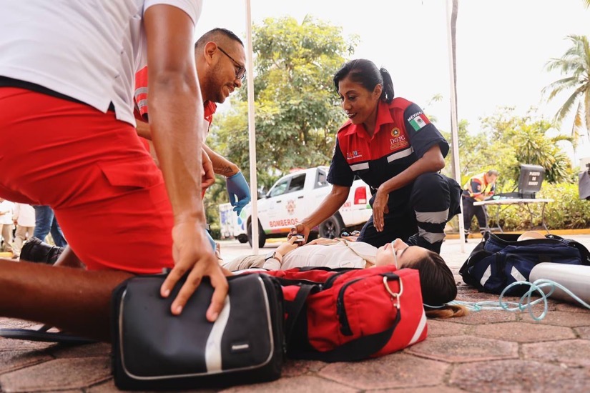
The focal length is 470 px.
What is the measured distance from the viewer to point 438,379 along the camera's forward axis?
1.04 meters

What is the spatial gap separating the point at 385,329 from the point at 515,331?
53 centimetres

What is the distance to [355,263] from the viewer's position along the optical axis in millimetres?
2326

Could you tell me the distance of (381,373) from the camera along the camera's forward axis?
1109mm

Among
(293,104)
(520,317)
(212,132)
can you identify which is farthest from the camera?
(212,132)

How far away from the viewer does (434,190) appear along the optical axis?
2645mm

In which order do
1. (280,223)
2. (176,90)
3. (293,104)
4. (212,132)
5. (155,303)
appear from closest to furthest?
(155,303) → (176,90) → (280,223) → (293,104) → (212,132)

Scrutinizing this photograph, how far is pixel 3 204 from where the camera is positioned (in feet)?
28.6

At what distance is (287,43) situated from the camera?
48.8 feet

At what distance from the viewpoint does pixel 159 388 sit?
100 cm

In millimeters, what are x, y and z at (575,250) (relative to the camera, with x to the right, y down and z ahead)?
(1369, 264, 2275)

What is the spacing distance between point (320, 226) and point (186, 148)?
7.05 metres

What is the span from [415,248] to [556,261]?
2.66 ft

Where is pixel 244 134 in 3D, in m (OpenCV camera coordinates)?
(-1.62, -1.97, 14.86)

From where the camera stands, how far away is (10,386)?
3.55 feet

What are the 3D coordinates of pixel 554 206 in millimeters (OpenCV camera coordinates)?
(5713, 212, 10258)

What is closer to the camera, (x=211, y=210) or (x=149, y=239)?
(x=149, y=239)

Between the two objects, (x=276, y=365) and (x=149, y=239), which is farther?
(x=149, y=239)

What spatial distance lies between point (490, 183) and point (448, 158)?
38.2 feet

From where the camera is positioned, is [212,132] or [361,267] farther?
[212,132]

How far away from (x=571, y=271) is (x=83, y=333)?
1870mm

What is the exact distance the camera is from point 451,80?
15.0 ft

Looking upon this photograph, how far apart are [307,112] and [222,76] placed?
39.1ft
